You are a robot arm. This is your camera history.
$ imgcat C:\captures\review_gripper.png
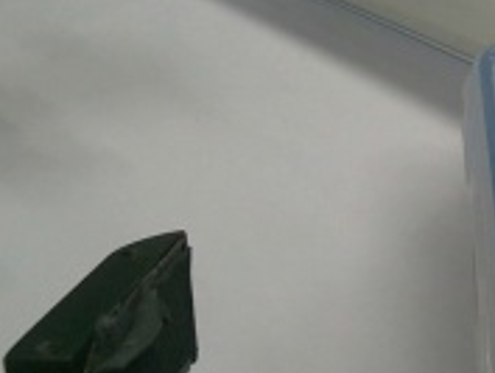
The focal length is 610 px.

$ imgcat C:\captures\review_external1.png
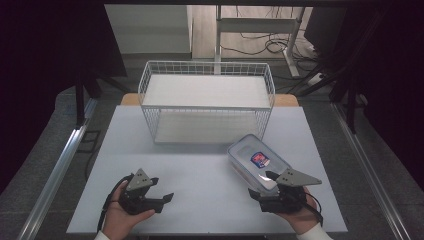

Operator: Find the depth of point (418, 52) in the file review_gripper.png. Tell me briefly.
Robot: Roughly 35.1 cm from the viewpoint.
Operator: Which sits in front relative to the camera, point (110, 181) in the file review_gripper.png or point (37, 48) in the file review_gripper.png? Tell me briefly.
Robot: Closer: point (110, 181) in the file review_gripper.png
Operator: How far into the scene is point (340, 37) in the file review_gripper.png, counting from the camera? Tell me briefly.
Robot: 37.3 cm from the camera.
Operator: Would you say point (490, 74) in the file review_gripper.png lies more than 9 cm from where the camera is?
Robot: yes
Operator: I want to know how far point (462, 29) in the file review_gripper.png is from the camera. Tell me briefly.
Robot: It's about 34.9 cm away.
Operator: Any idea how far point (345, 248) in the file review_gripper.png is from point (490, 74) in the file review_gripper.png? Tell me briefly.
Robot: My estimate is 9.6 cm.
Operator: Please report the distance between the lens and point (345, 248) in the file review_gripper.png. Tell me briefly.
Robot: Somewhere near 26.0 cm.
